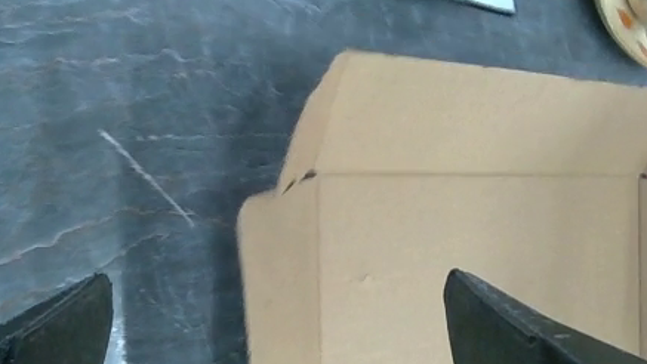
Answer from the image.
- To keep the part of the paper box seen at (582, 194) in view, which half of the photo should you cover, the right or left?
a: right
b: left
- b
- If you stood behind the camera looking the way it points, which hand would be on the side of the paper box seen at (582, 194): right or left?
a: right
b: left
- a
